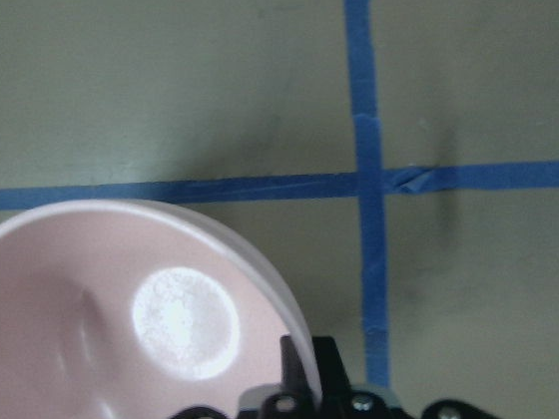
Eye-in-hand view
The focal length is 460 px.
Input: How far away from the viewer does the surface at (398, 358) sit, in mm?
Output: 198 mm
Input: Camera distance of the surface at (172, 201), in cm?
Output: 20.0 cm
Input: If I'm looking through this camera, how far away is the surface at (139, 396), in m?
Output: 0.187 m
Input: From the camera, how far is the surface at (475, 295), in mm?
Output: 187 mm
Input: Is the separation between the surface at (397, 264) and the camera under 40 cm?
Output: Yes
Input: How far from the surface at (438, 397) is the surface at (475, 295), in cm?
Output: 4.8 cm
